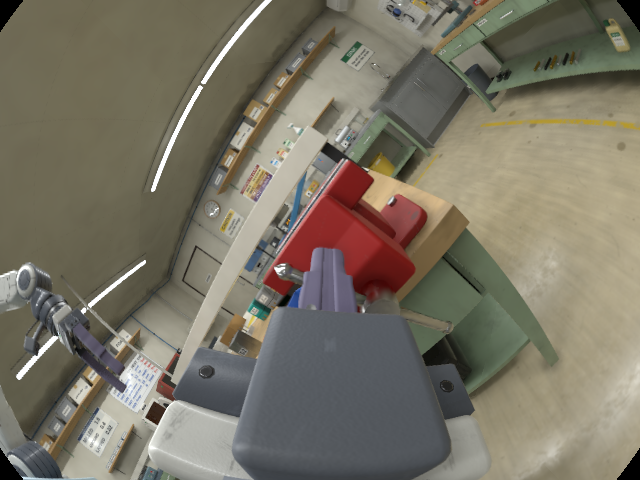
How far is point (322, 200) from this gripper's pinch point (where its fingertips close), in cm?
4.7

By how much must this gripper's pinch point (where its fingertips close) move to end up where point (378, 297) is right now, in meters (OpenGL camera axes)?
(0.035, -0.027, 0.014)

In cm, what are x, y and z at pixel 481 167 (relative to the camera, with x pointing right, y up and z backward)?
(123.9, 55.6, -140.1)

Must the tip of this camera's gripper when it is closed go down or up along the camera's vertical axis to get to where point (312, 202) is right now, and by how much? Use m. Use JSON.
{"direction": "up", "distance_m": 0.057}

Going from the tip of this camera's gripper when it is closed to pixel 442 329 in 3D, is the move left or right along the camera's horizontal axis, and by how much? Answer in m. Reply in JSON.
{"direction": "right", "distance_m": 0.101}

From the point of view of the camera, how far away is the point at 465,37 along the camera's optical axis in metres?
0.939

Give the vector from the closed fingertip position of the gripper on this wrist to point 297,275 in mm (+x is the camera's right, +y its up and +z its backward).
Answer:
(-21, -10, 14)

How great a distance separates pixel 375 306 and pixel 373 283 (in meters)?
0.023

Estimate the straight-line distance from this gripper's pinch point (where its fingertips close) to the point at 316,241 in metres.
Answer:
0.025

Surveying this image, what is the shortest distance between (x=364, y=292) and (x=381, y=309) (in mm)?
20

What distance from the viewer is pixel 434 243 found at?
24.3 centimetres

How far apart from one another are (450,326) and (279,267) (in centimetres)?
15.4

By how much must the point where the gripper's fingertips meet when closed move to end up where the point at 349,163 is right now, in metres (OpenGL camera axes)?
(0.018, 0.075, -0.009)

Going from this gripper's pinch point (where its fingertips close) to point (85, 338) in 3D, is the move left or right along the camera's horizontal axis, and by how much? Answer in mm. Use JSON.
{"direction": "left", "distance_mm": 339}

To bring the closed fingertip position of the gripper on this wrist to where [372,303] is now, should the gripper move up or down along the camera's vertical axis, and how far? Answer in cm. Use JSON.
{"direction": "down", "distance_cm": 3.0}

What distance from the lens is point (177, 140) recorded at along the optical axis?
193.2cm

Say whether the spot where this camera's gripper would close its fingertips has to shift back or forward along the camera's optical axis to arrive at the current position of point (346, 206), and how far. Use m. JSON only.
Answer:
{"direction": "forward", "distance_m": 0.022}

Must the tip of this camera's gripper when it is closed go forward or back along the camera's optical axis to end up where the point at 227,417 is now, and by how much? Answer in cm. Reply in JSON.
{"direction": "back", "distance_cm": 12.9}

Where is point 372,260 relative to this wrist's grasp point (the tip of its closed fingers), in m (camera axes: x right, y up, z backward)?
(0.035, -0.002, -0.006)

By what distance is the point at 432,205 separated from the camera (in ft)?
0.872
